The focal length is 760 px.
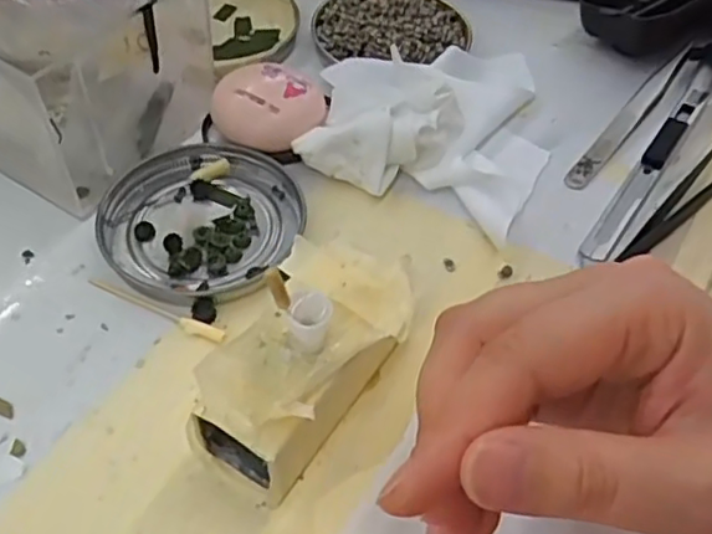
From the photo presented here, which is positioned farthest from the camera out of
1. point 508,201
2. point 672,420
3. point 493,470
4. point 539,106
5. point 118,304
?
point 539,106

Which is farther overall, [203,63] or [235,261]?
[203,63]

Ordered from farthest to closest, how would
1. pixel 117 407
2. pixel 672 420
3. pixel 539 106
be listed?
1. pixel 539 106
2. pixel 117 407
3. pixel 672 420

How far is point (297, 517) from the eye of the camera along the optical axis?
0.767ft

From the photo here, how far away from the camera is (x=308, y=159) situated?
0.320 meters

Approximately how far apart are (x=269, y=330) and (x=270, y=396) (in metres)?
0.023

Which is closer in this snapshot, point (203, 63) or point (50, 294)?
point (50, 294)

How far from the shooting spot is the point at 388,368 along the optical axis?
266 millimetres

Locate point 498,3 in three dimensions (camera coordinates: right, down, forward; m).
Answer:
(0.081, -0.149, 0.431)

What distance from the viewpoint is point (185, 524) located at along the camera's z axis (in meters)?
0.232

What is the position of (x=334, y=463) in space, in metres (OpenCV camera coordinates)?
(-0.007, 0.063, 0.246)

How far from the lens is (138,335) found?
27.4cm

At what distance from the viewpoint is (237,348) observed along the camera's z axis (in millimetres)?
233

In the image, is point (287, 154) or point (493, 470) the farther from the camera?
point (287, 154)

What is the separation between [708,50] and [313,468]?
293 mm

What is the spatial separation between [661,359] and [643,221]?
0.150m

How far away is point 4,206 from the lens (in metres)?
0.310

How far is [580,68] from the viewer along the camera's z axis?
0.391 metres

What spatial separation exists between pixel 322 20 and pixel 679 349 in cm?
27.2

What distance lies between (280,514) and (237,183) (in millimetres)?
145

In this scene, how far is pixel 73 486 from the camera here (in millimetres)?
238

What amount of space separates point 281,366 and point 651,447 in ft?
0.352

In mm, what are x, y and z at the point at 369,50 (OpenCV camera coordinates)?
(7, -105, 370)
